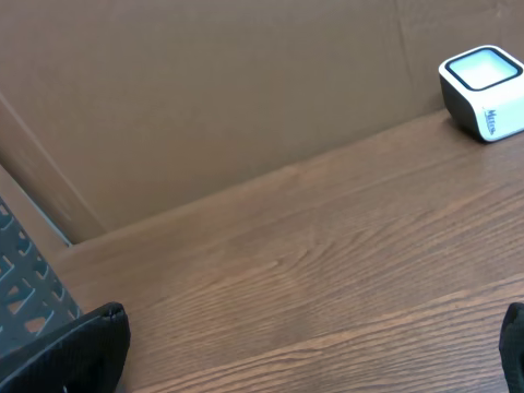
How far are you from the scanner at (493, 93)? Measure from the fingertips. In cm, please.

43.9 centimeters

